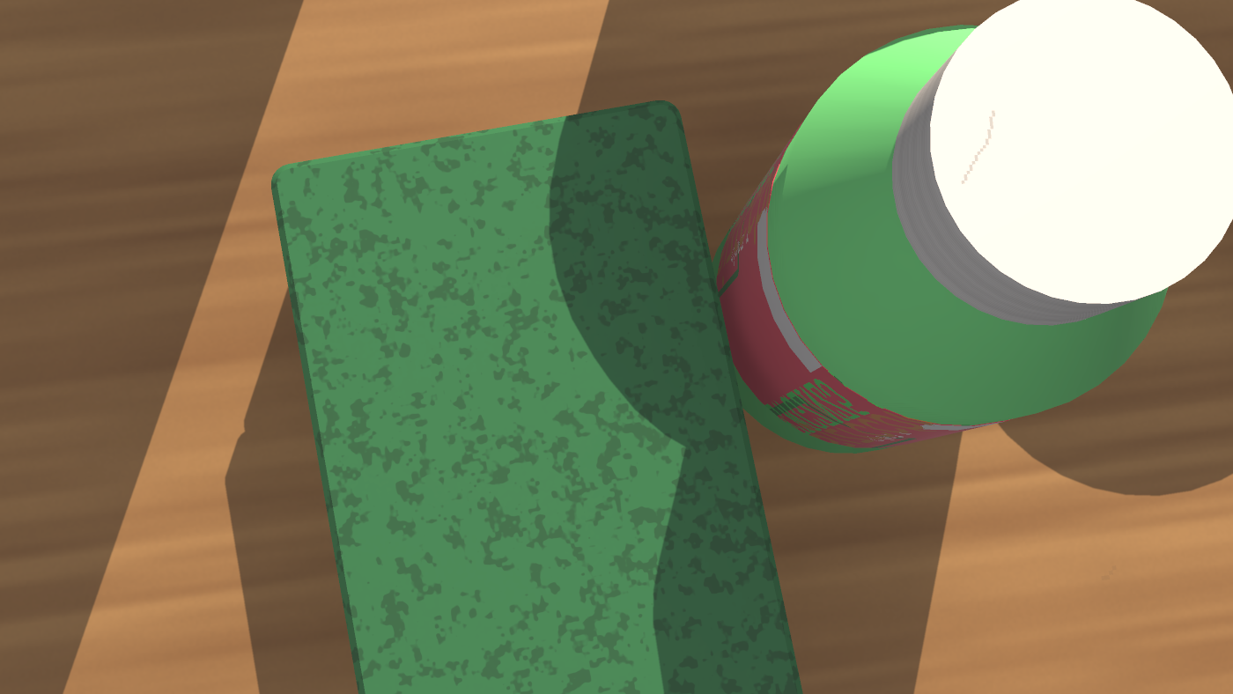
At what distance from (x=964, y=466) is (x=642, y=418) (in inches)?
2.52

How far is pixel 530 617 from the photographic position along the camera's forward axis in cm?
18.1

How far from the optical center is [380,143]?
0.221 metres

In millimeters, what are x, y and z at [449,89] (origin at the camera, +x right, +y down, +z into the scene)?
(-27, -42, 223)

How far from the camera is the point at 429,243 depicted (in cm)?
18.7

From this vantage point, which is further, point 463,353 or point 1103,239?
point 463,353

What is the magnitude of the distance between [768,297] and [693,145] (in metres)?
0.063

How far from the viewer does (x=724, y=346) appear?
188 mm

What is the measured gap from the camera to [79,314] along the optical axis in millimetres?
214

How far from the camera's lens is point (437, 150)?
189mm

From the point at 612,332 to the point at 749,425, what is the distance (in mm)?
42

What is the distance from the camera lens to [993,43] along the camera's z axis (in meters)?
0.127

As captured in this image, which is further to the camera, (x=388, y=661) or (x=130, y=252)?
(x=130, y=252)

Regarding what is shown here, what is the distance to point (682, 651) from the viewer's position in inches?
7.15

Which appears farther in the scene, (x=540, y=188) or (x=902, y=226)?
(x=540, y=188)

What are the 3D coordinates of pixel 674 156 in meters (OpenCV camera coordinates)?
(0.008, -0.027, 0.191)

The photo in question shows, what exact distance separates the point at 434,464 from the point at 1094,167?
0.095 metres
